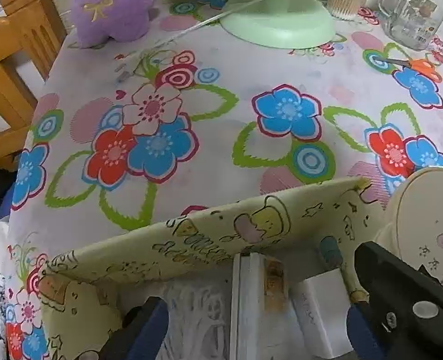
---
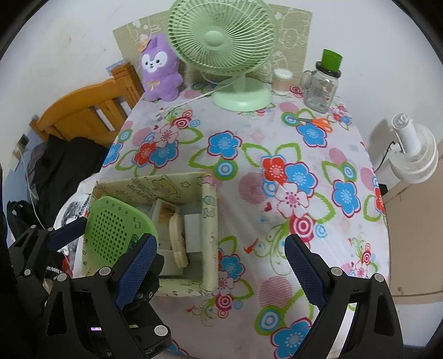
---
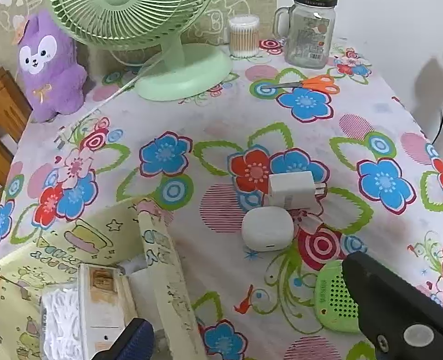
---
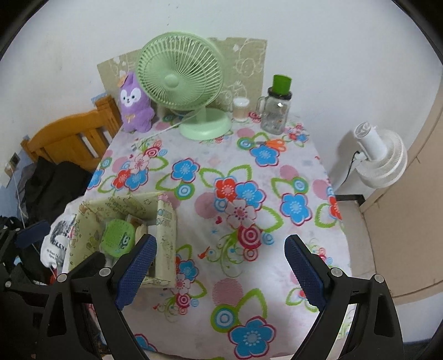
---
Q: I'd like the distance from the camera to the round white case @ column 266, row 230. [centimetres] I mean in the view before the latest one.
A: 27.2 centimeters
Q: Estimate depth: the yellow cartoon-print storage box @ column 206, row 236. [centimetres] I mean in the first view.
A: 15.1 centimeters
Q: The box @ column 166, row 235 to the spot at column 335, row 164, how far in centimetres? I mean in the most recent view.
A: 94.1 centimeters
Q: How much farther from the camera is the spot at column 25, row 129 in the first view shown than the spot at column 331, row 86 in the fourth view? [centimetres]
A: 10.2 centimeters
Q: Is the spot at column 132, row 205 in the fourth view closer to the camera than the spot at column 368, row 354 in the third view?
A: No
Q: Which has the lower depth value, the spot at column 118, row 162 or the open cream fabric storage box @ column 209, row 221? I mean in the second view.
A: The open cream fabric storage box @ column 209, row 221
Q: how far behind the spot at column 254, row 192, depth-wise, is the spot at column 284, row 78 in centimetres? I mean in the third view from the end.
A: 7.2 centimeters
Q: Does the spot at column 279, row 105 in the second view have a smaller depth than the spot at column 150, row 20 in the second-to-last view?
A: No
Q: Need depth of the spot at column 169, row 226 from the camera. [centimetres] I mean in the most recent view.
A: 28.5 centimeters
